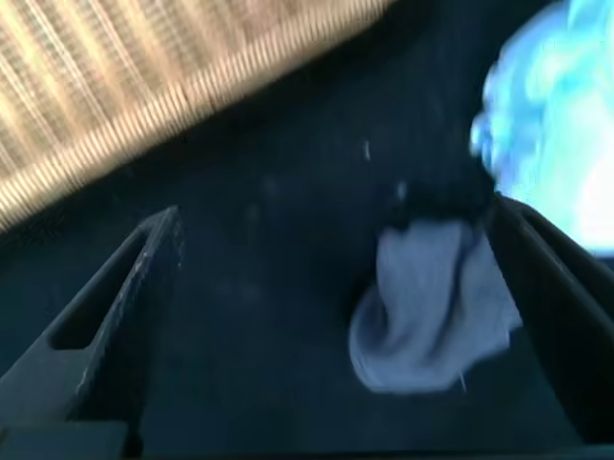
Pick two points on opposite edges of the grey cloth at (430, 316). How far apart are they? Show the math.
Actual size ≈ 9.2 cm
Endpoints: (408, 229), (448, 387)
Size in the image = √((448 − 408)² + (387 − 229)²) = 163 px
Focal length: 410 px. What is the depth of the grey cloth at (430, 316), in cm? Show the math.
Distance = focal length × actual size ÷ size in the image = 410 × 9.2 ÷ 163 = 23.1 cm
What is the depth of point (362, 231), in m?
0.26
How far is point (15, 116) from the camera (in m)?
0.23
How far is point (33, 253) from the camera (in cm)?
24.4
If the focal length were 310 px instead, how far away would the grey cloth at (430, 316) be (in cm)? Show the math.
Distance = focal length × actual size ÷ size in the image = 310 × 9.2 ÷ 163 = 17.5 cm
